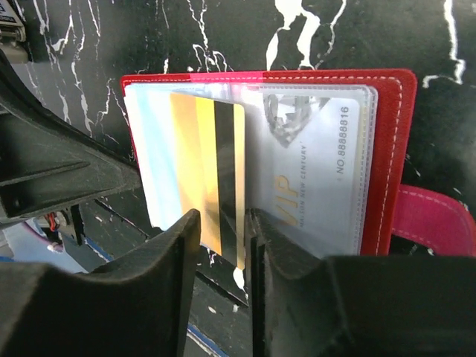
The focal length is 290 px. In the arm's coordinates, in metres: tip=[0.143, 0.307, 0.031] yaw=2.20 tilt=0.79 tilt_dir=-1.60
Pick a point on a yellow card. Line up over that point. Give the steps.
Yellow card: pixel (201, 171)
Spot straight below the gripper: (226, 211)
Gap right in the picture ~ -0.018 m
Gap up in the picture ~ 0.018 m
Picture right, in the arm's axes = (cos(yaw), sin(yaw)) = (cos(2.20), sin(2.20)) = (-0.589, 0.808)
Picture up, in the arm's axes = (-sin(yaw), cos(yaw)) = (-0.808, -0.589)
Move = gap right * picture right + gap up * picture up = -0.018 * (-0.589, 0.808) + 0.018 * (-0.808, -0.589) = (-0.004, -0.025) m
Goal = tip + move = (0.143, 0.307) + (-0.004, -0.025) = (0.139, 0.282) m
Length of the move = sqrt((-0.004)**2 + (-0.025)**2) = 0.025 m
Already lined up (within 0.02 m)? 0.025 >= 0.02, so no
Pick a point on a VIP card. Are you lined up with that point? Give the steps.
VIP card: pixel (320, 164)
Spot straight below the gripper: (226, 211)
Gap right in the picture ~ 0.045 m
Gap up in the picture ~ 0.036 m
Picture right, in the arm's axes = (cos(yaw), sin(yaw)) = (cos(2.20), sin(2.20)) = (-0.589, 0.808)
Picture up, in the arm's axes = (-sin(yaw), cos(yaw)) = (-0.808, -0.589)
Move = gap right * picture right + gap up * picture up = 0.045 * (-0.589, 0.808) + 0.036 * (-0.808, -0.589) = (-0.056, 0.015) m
Goal = tip + move = (0.143, 0.307) + (-0.056, 0.015) = (0.087, 0.322) m
Length of the move = sqrt((-0.056)**2 + 0.015**2) = 0.058 m
Lined up (within 0.02 m)? 0.058 >= 0.02, so no
